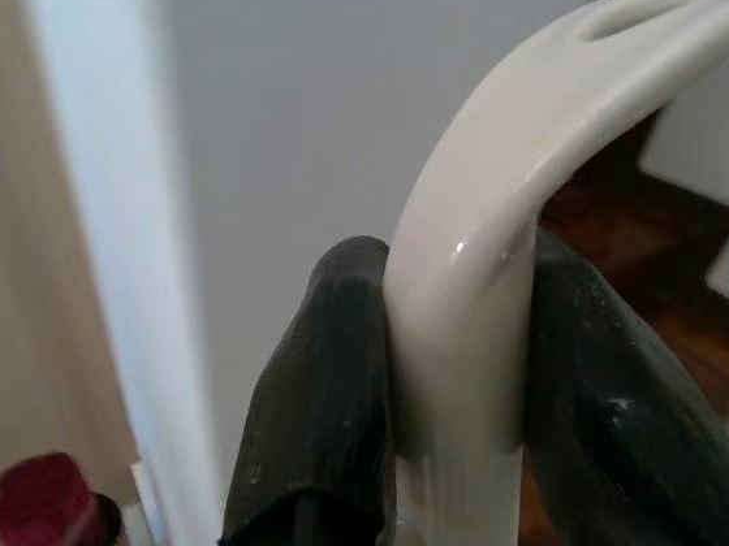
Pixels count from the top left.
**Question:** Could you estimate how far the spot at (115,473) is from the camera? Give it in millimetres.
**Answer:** 870

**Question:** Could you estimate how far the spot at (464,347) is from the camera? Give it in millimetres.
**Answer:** 65

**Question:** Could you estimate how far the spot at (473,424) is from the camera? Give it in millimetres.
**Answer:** 72

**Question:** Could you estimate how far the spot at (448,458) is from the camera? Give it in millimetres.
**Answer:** 76

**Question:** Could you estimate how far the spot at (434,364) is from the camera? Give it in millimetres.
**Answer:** 68

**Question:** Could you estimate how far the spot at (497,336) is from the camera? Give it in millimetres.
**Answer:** 64

